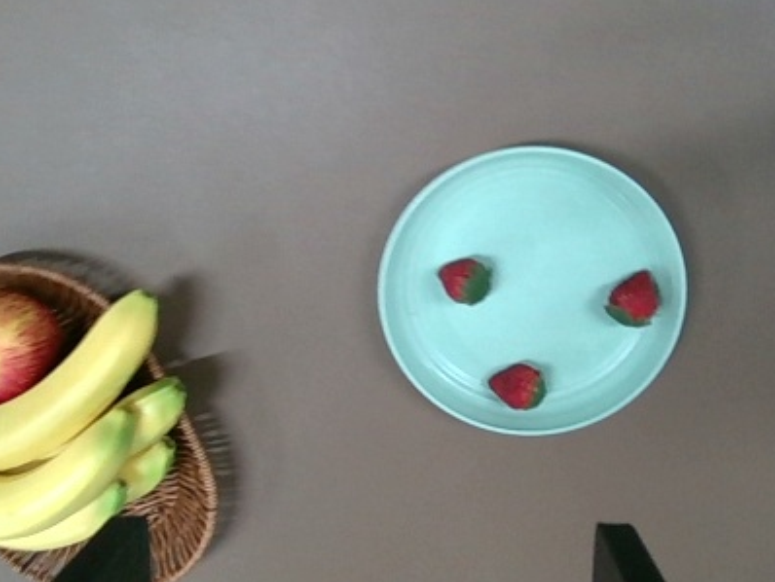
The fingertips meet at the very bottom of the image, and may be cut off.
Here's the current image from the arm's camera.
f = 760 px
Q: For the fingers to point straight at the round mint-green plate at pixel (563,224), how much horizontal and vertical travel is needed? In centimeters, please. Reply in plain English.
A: The lateral and vertical move bringing the gripper in line with the round mint-green plate is 10.3 cm to the right and 7.0 cm up.
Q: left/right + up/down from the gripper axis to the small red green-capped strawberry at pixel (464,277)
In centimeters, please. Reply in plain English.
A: The in-plane displacement from the gripper axis to the small red green-capped strawberry at pixel (464,277) amounts to 3.7 cm to the right and 3.6 cm up.
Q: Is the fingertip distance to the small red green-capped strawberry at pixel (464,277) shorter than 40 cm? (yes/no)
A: yes
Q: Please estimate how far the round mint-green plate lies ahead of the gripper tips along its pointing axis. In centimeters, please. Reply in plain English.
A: Counting only the direction the gripper points, the round mint-green plate is ahead of the jaw tips by 33.9 cm.
